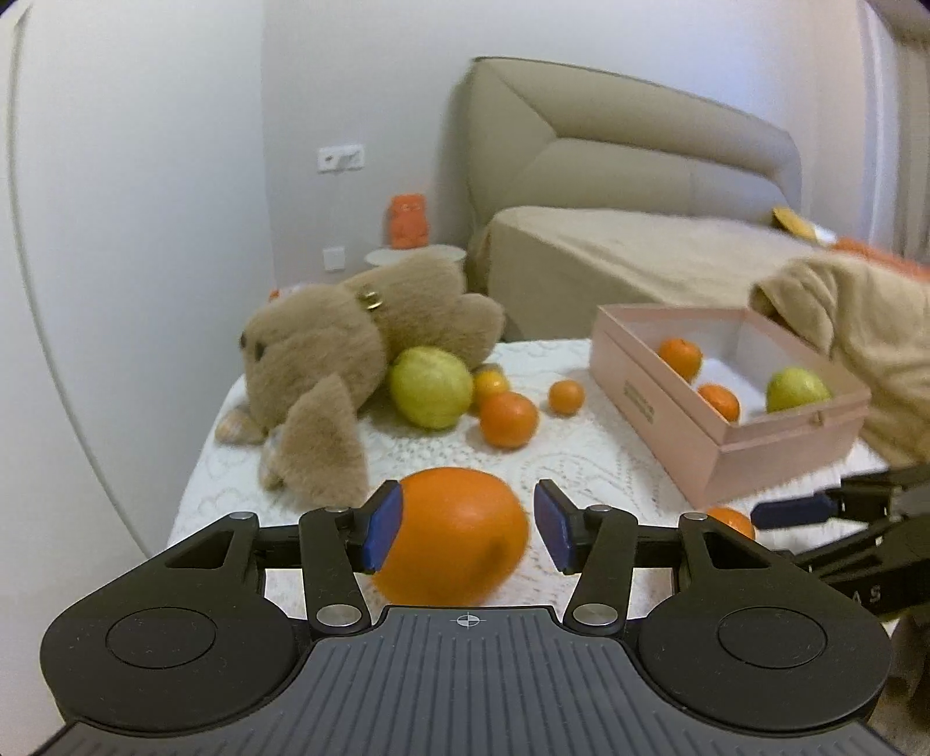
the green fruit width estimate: 0.064 meters
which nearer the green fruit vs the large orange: the large orange
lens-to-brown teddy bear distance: 0.291 meters
